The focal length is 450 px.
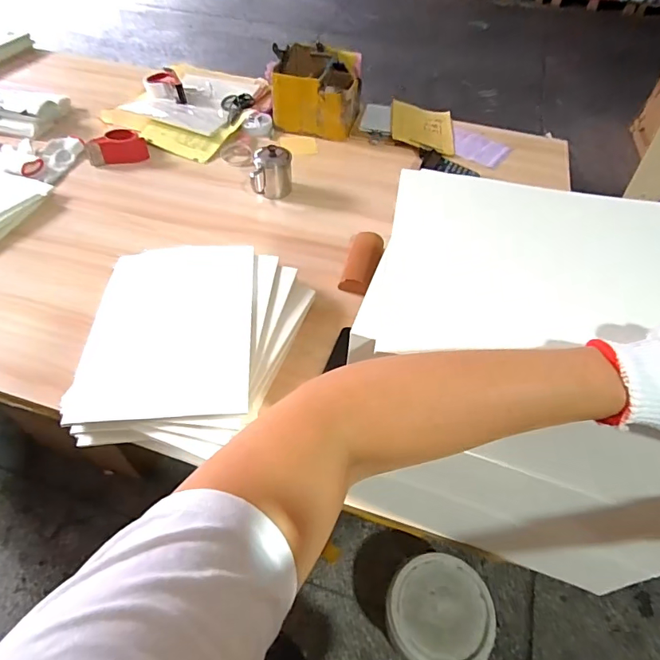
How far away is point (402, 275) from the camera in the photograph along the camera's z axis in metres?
0.414

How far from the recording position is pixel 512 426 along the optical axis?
0.287 meters

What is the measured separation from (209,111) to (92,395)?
101.4cm

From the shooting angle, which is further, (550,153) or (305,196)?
(550,153)

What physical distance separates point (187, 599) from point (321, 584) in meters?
1.327

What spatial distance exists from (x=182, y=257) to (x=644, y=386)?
79.2cm

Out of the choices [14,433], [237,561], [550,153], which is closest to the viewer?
[237,561]

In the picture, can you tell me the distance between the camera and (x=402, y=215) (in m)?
0.464

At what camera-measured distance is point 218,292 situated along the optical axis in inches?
32.83

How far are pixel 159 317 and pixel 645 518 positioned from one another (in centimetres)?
73.4

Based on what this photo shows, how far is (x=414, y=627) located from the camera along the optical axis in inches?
41.53

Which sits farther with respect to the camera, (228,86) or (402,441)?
(228,86)

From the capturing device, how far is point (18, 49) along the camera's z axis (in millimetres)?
1599

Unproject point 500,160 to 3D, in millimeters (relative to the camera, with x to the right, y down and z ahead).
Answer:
(482, -478, 1275)

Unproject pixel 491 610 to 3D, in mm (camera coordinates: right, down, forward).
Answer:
(397, 689, 1111)

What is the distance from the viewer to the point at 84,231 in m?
1.011

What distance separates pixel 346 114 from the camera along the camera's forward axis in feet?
4.186

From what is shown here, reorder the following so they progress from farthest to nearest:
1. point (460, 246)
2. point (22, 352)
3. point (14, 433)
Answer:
1. point (14, 433)
2. point (22, 352)
3. point (460, 246)

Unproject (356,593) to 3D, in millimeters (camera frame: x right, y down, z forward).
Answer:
(79, 778, 1335)

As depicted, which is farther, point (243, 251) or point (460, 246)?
point (243, 251)

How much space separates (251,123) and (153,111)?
1.000 ft

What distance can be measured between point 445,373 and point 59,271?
931 millimetres

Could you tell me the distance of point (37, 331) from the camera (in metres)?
0.856
